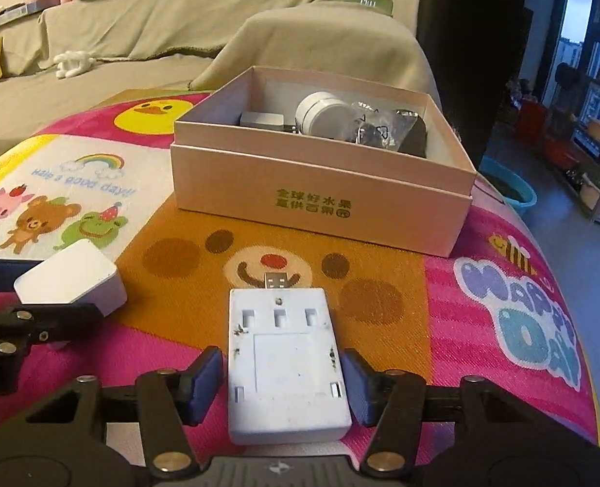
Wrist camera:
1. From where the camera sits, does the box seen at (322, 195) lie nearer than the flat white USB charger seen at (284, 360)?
no
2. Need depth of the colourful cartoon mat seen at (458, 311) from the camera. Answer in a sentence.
From where the picture was taken, the colourful cartoon mat seen at (458, 311) is about 20.2 cm away.
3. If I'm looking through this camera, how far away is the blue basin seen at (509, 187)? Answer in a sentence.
The camera is separated from the blue basin seen at (509, 187) by 138.1 cm.
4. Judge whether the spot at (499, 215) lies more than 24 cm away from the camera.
yes
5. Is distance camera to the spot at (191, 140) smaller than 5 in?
no
